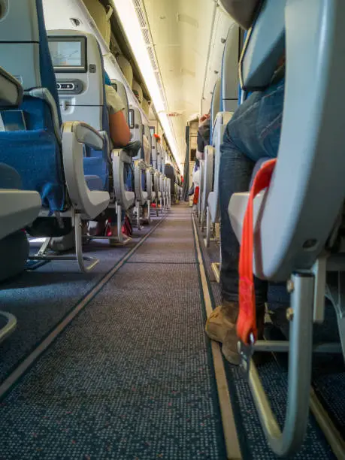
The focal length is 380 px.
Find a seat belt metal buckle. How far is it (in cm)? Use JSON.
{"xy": [246, 354], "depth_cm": 53.9}
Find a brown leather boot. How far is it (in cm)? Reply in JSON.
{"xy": [234, 338], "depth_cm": 88.4}
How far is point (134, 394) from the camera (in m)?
0.758
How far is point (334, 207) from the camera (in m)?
0.448
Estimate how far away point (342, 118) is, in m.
0.421
